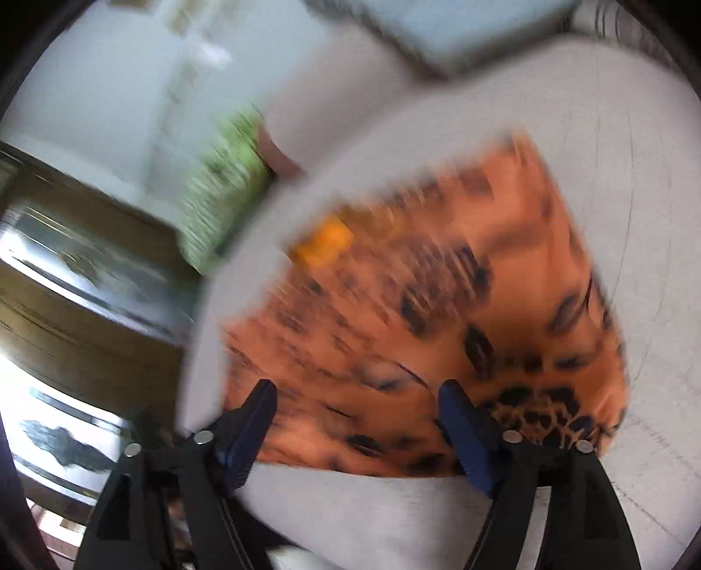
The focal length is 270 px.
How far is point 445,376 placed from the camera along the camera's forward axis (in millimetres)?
138

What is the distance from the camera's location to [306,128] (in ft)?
1.505

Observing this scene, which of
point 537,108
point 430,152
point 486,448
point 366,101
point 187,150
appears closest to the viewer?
point 486,448

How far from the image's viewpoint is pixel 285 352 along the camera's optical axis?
9.77 inches

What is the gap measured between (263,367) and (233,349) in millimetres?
83

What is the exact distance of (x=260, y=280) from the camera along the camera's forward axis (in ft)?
1.436

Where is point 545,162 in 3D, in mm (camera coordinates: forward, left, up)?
(167, -167, 121)

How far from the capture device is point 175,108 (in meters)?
0.622

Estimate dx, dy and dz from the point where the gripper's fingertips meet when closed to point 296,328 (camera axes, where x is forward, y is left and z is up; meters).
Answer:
(0.124, 0.056, 0.010)

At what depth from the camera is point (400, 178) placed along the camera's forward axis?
298 mm

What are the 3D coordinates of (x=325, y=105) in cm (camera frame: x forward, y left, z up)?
(41.5, 5.4, 37.3)

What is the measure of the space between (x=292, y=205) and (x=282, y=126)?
0.183 meters

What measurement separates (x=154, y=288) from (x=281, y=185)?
920mm

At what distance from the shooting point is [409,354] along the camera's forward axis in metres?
0.159

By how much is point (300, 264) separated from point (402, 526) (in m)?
0.275

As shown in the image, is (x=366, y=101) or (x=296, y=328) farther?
(x=366, y=101)

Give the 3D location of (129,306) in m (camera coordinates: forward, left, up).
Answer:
(0.927, 1.039, -0.027)

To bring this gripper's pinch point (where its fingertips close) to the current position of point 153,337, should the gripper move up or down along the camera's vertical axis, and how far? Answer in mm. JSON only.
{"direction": "down", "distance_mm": 138}

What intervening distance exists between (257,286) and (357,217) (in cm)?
24.2

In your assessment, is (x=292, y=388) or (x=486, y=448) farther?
(x=292, y=388)

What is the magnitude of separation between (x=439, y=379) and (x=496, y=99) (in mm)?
338

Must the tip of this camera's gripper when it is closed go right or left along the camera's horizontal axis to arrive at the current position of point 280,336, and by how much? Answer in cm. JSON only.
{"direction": "left", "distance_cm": 7.6}

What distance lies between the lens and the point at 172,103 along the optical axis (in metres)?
0.602

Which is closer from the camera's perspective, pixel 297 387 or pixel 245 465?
pixel 245 465

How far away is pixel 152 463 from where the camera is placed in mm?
52

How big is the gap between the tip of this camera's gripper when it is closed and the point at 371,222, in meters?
0.171

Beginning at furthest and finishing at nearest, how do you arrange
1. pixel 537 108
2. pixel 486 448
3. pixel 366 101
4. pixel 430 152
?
pixel 366 101, pixel 430 152, pixel 537 108, pixel 486 448
